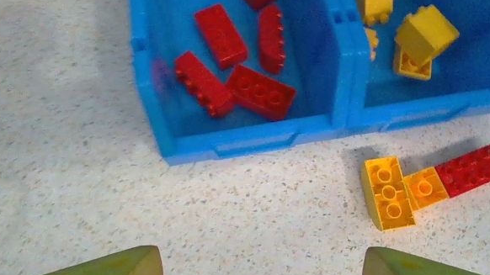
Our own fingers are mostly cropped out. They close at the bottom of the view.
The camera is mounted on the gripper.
Based on this wrist cam shot, is the tray near 240,145 left of where the TCP is now?
[1] Yes [2] No
Answer: [1] Yes
How far ahead along the tool axis is the tray near 240,145 from the TCP?
[1] 0.174 metres [2] 0.101 metres [3] 0.059 metres
Answer: [1] 0.174 metres
